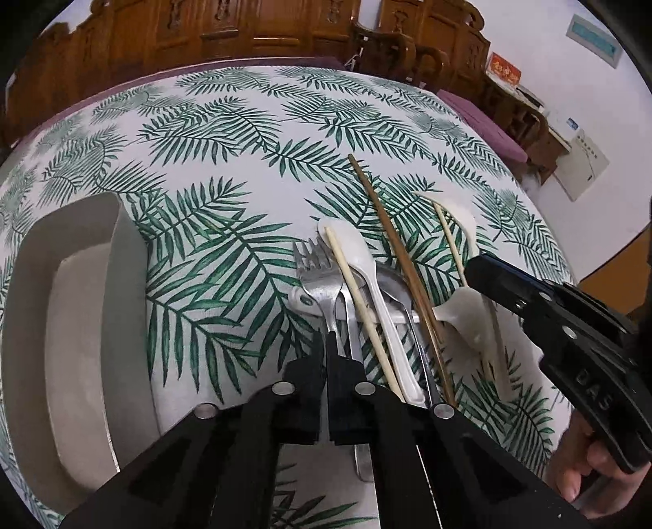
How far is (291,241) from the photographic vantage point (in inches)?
7.35

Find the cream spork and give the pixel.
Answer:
(457, 220)

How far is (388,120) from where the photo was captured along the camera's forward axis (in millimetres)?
326

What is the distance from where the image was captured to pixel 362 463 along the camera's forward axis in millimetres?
122

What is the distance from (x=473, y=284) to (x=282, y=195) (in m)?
0.17

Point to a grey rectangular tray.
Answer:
[78,309]

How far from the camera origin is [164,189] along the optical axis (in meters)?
0.19

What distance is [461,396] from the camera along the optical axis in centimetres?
15.3

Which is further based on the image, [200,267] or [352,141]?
[352,141]

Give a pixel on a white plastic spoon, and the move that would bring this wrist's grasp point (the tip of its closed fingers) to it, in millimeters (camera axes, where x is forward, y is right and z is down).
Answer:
(359, 252), offset (40, 23, -51)

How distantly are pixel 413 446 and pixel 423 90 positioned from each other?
0.74 meters

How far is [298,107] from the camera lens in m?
0.30

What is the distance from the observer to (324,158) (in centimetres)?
24.4

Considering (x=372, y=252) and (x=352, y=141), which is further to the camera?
(x=352, y=141)

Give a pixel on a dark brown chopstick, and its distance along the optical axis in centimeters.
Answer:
(391, 240), 20.0 centimeters

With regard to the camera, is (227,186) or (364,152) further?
(364,152)

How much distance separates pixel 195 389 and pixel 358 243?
0.476 ft

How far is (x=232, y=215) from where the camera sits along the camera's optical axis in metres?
0.19

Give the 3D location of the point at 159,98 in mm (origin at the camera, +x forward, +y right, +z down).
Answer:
(278, -288, -310)

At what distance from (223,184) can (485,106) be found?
4.992ft

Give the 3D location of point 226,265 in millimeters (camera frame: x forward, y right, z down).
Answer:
(167, -70, -8)
